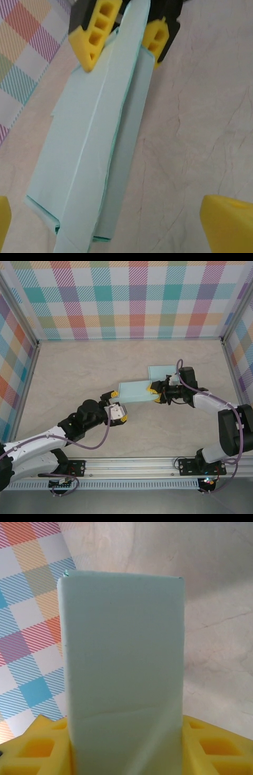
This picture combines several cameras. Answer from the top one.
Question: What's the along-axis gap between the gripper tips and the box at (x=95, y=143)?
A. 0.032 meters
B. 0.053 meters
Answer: B. 0.053 meters

